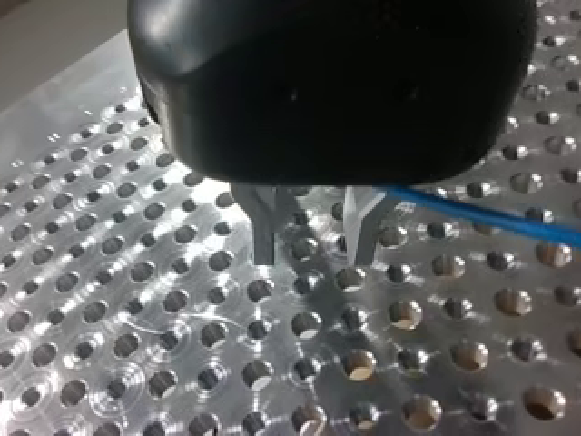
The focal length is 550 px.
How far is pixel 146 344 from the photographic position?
0.555 ft

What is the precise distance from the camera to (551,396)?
135 millimetres

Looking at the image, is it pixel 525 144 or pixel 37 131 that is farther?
pixel 37 131

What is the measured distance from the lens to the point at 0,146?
261 mm

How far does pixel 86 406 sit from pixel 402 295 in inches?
3.87

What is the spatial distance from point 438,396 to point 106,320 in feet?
0.347

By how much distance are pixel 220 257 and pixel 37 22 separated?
220.6 centimetres

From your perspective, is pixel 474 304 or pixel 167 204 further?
pixel 167 204

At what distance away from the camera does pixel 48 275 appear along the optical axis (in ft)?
0.649

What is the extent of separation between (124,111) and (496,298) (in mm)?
184

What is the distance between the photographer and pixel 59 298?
0.189 m

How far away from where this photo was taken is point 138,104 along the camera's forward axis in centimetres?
25.8

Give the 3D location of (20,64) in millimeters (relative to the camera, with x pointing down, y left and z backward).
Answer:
(-518, 911, -1856)

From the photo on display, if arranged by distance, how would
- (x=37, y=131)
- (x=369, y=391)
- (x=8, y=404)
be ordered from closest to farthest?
(x=369, y=391), (x=8, y=404), (x=37, y=131)

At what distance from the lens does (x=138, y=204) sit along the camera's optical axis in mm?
213

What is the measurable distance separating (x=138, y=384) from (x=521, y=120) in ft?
0.506

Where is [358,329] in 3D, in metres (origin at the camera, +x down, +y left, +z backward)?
(0.032, -0.019, -0.157)

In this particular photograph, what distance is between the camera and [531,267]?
15.8 centimetres

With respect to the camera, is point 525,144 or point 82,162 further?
point 82,162

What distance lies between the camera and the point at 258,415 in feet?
0.482

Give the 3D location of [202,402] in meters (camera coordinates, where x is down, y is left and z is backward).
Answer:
(0.052, 0.025, -0.153)

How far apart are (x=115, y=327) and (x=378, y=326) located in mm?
84

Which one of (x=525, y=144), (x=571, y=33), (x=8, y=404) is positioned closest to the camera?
(x=8, y=404)
